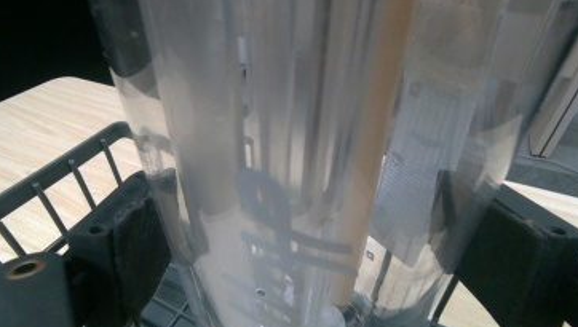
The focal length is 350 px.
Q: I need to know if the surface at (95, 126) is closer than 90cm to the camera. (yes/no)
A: yes
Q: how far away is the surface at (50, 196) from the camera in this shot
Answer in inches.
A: Roughly 11.2in from the viewpoint.
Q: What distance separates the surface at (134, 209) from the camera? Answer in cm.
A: It's 7.1cm away.
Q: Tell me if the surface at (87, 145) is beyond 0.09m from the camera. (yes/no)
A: yes
